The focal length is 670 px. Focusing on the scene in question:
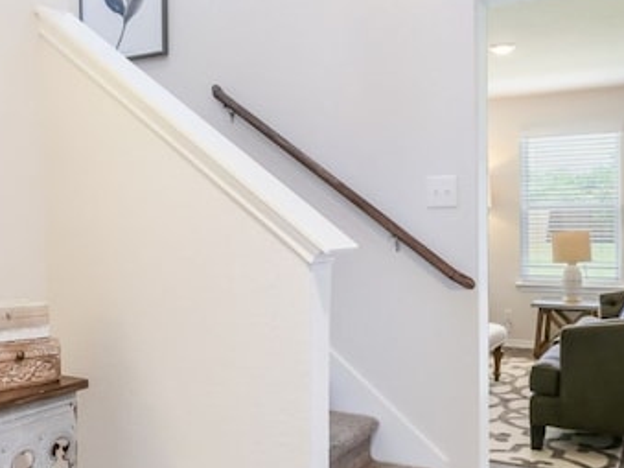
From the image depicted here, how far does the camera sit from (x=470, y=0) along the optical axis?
2620mm

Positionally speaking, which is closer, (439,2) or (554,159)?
(439,2)

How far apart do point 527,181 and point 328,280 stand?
17.3 ft

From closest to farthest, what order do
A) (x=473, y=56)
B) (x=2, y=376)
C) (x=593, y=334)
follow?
1. (x=2, y=376)
2. (x=473, y=56)
3. (x=593, y=334)

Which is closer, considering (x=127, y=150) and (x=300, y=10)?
(x=127, y=150)

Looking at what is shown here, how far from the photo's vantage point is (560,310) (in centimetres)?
570

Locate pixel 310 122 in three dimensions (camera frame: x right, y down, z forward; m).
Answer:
(-0.01, -0.49, 2.94)

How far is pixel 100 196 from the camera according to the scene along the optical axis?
6.15 ft

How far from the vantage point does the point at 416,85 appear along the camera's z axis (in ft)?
8.93

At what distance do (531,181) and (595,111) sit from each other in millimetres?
829

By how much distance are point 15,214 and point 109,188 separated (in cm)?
31

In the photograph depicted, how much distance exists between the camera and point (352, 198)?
279 centimetres

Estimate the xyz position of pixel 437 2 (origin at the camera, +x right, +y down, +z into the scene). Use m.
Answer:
(0.49, -0.91, 2.68)

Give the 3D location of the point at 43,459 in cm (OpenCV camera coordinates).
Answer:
(-64, 53, 155)

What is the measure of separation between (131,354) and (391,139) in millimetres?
1453

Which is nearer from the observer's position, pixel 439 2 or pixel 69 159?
pixel 69 159

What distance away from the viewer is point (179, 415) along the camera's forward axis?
1.77m

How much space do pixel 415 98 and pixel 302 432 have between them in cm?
158

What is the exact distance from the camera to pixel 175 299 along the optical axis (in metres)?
1.76

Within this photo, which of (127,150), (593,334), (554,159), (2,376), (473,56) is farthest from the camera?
(554,159)

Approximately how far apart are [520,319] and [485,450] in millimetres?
4038

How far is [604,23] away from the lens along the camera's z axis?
13.8ft

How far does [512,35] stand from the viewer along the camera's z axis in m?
4.45
